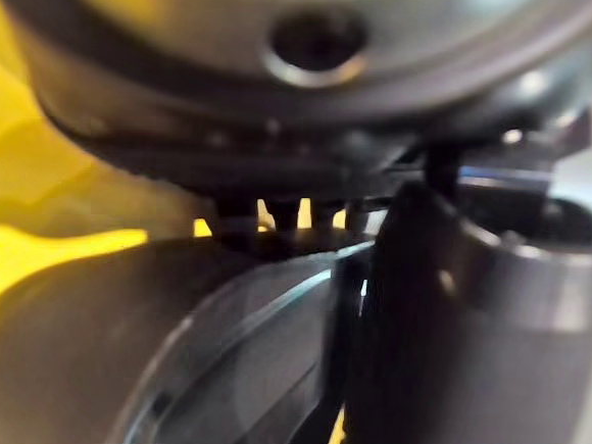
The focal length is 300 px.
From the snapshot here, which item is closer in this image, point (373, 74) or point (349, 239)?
point (373, 74)

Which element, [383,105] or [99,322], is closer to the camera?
[383,105]

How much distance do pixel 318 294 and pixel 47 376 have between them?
0.213 feet

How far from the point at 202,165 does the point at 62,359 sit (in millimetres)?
52

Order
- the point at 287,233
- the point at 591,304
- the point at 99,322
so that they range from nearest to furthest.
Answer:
the point at 591,304 → the point at 99,322 → the point at 287,233

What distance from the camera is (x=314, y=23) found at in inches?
1.64

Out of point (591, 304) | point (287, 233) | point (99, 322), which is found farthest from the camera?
point (287, 233)

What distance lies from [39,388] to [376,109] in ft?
0.276

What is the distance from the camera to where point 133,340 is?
0.065 meters

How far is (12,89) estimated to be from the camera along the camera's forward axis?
0.258ft

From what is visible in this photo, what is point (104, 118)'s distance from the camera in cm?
5.4

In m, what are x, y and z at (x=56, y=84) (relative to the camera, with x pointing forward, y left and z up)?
(0.050, 0.038, 0.022)

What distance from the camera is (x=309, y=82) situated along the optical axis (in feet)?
0.153

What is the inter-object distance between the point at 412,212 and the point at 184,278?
53 mm

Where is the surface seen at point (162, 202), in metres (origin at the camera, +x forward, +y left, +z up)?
(0.108, 0.047, 0.007)

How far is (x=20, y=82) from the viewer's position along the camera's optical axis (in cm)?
8.0

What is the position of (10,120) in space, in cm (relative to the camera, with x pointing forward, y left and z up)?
(8.0, 7.3, 2.6)

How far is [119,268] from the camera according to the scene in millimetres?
75

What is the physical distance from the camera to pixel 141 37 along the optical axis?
0.043m

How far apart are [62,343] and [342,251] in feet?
0.244

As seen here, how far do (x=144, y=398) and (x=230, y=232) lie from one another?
5.1cm

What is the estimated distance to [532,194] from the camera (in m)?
0.048

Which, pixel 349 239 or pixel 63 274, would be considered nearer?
pixel 63 274
